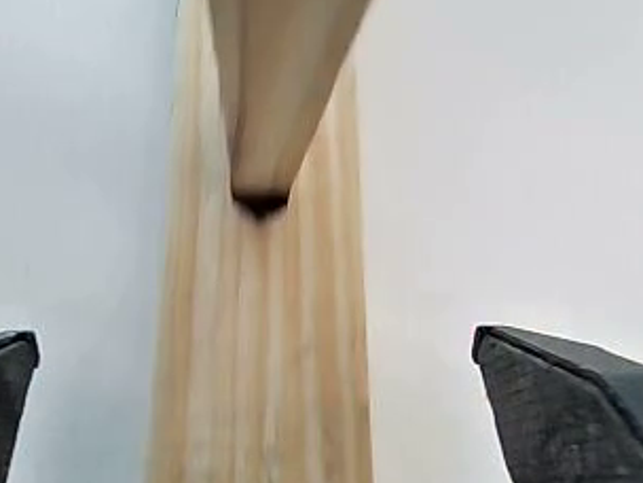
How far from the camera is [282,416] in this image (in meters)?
0.096

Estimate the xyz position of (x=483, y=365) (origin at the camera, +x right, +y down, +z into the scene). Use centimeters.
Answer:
(2.8, 2.1, 11.2)

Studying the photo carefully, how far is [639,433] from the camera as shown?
2.56 inches

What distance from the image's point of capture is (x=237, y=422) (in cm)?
9.5

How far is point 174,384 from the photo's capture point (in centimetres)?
9.8

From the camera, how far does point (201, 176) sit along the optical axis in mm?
116

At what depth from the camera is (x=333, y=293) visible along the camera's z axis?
0.108m

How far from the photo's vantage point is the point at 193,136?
0.120 m

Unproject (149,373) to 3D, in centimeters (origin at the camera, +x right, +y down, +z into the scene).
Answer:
(-3.1, 2.4, 11.1)

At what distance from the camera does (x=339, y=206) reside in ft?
0.383

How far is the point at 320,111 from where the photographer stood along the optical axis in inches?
3.25

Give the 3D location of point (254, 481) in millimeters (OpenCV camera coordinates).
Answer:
(-10, 35, 91)
